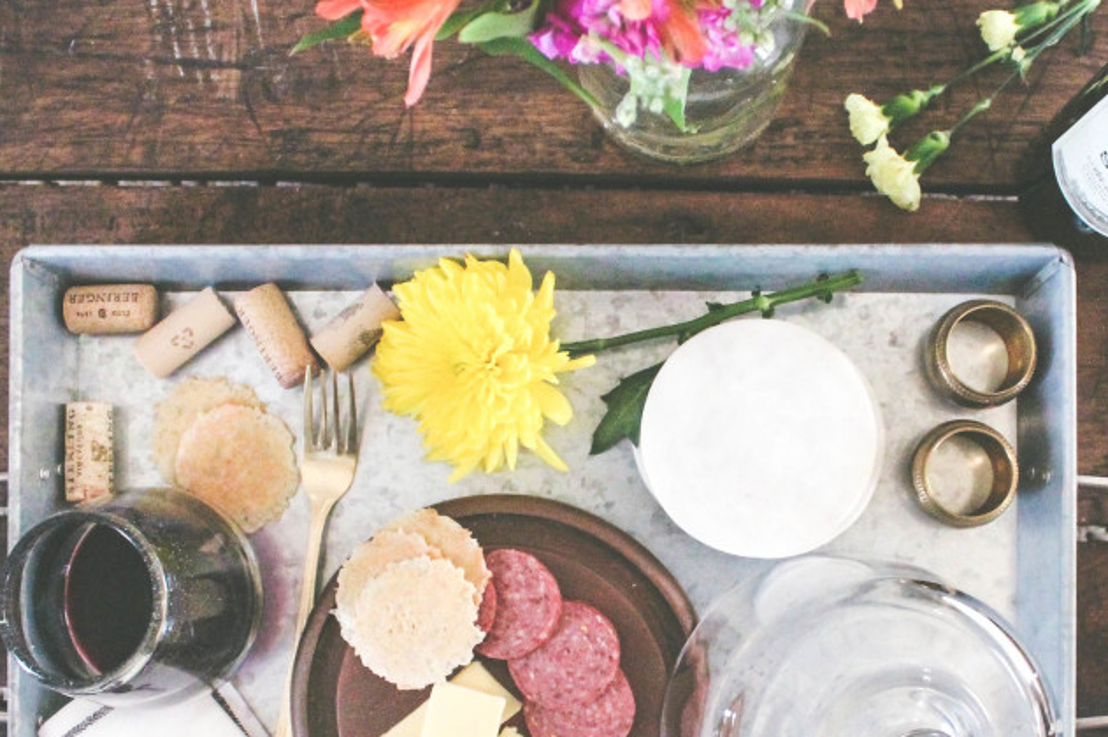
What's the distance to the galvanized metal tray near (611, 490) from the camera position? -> Approximately 62.0 cm.
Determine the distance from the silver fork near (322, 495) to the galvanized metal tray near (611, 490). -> It comes to 13.2 cm.
